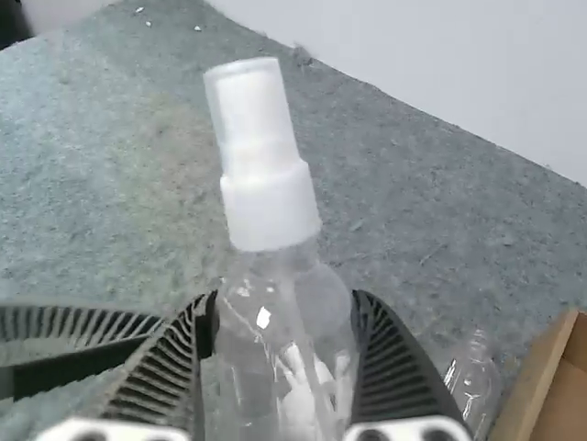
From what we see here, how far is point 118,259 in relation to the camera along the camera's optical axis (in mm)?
315

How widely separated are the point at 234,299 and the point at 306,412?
1.48 inches

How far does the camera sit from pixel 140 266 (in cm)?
31.2

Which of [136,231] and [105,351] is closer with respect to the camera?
[105,351]

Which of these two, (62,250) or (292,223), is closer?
(292,223)

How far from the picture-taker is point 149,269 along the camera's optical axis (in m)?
0.311

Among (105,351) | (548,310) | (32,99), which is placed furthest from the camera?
(32,99)

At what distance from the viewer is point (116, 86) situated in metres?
0.434

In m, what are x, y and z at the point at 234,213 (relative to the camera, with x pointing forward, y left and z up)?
(0.110, 0.018, 0.002)

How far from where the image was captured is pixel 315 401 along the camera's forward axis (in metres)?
0.116

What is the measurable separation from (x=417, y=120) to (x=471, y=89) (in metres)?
0.057

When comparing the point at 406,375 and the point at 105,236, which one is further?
the point at 105,236

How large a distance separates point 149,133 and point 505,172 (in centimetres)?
33.3

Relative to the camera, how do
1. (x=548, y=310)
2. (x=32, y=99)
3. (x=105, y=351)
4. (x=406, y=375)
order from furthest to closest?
(x=32, y=99)
(x=548, y=310)
(x=105, y=351)
(x=406, y=375)

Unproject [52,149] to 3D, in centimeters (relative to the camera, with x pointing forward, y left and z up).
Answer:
(38.3, 22.9, 6.6)

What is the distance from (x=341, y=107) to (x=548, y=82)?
0.612 ft

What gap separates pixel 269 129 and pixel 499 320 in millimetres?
258

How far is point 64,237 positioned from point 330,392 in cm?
28.9

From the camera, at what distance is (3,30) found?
2.499ft

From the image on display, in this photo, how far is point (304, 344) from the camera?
0.377 feet

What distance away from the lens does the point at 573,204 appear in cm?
36.0

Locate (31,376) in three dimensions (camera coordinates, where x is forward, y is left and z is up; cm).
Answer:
(12.7, 8.3, -4.8)

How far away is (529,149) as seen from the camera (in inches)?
15.69
